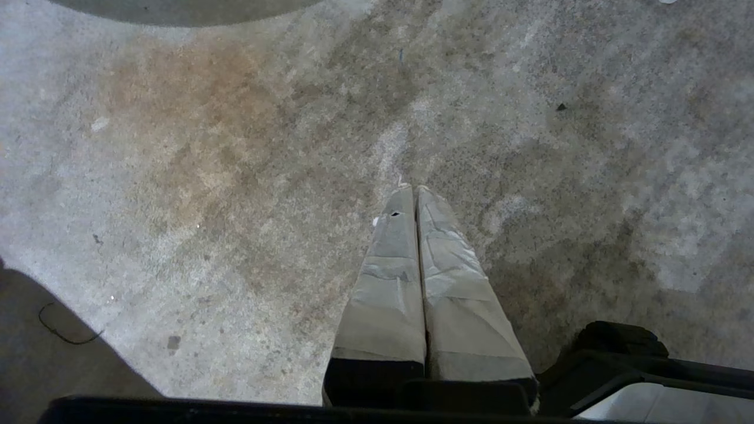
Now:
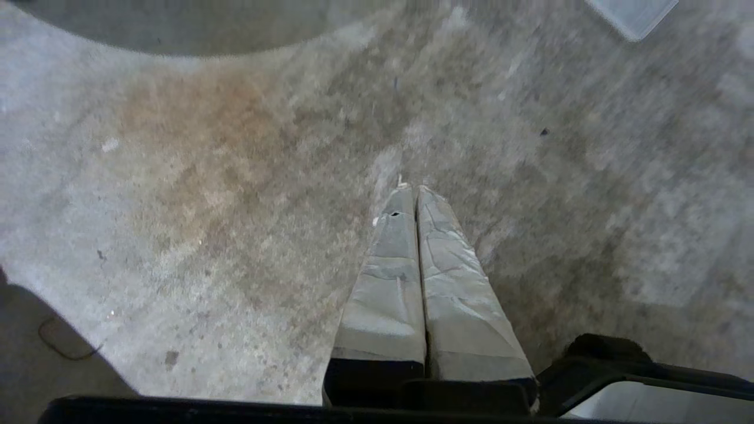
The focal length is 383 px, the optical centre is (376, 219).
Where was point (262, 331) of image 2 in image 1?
[264, 316]
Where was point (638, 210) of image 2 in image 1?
[659, 191]
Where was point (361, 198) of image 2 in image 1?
[364, 178]
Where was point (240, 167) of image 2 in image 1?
[236, 147]
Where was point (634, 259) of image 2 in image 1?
[652, 243]
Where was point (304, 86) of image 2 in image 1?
[303, 58]
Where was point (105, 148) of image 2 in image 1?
[94, 127]
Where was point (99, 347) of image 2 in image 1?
[100, 332]
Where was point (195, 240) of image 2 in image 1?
[192, 224]
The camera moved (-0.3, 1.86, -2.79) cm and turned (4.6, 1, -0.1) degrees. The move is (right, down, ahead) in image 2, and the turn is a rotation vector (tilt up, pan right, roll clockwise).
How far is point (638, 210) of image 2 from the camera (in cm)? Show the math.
In image 1: (659, 191)
Lens distortion: small
With the camera's turn undone = (659, 191) rotated by (-4.6, -1, 0.1) degrees = (648, 222)
Shift in y = 222 − 210 = 12 px
Pixels from centre = 222 − 219 = 3 px
Depth = (focal length × move down − pixels from centre × move ahead) ÷ shift = (383 × 1.86 − 3 × (-2.79)) ÷ 12 = (712.38 − (-8.37)) ÷ 12 = 720.75 ÷ 12 = 60.1 cm
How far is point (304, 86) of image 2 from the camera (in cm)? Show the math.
In image 1: (303, 58)
Lens distortion: small
With the camera's turn undone = (303, 58) rotated by (-4.6, -1, 0.1) degrees = (299, 92)
Shift in y = 92 − 86 = 6 px, too small to triangulate
Estimated depth ≈ 60.7 cm
